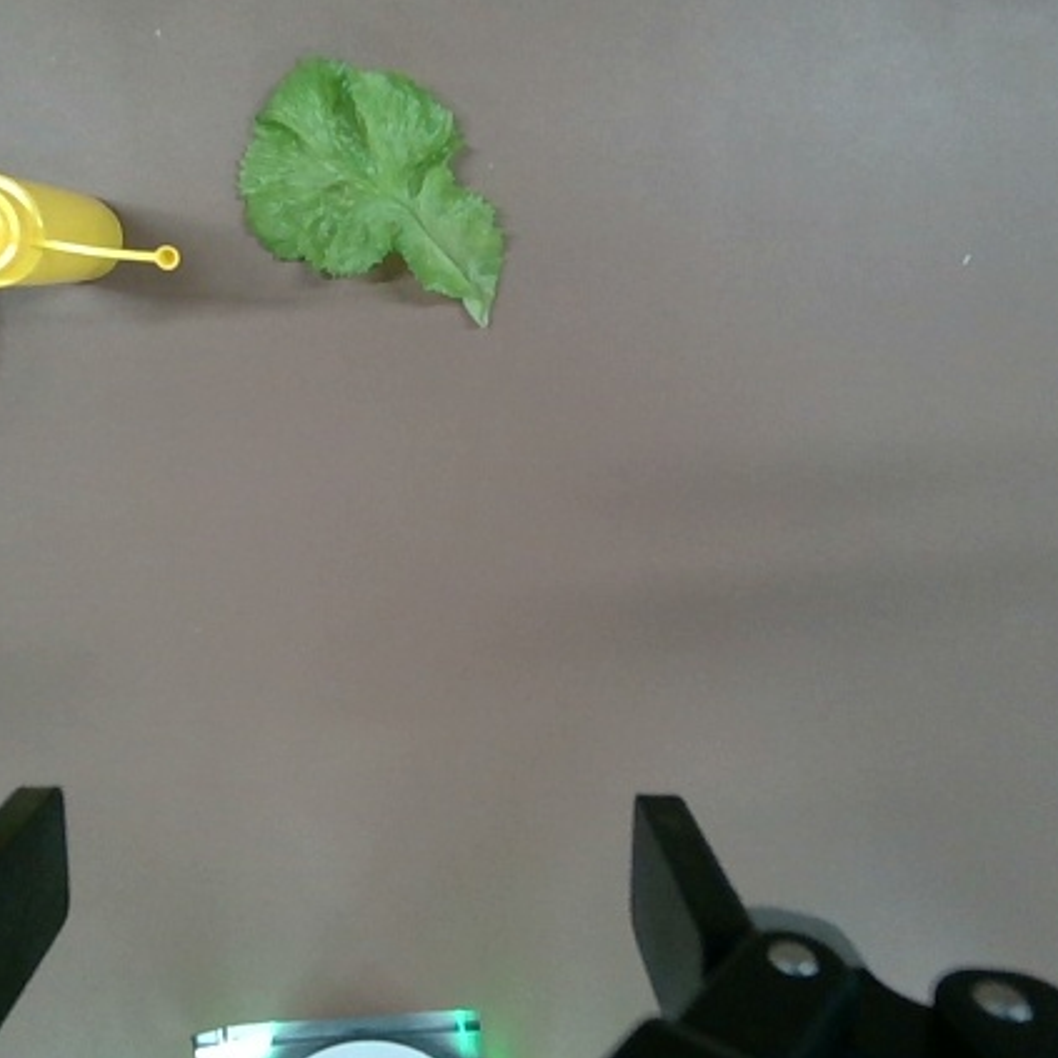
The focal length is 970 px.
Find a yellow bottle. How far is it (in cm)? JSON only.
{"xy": [1, 233], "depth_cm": 39.7}
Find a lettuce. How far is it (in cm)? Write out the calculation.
Pixel: (346, 178)
Opposite edges: (254, 139), (494, 217)
Size in pixels = sqrt((494 - 254)**2 + (217 - 139)**2) = 252 px
Actual size ~ 13.9 cm
Distance from the camera = focal length * actual size / size in pixels = 970 * 13.9 / 252 = 53.5 cm
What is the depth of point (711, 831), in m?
0.643
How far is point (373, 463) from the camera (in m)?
0.579
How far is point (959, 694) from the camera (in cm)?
62.8
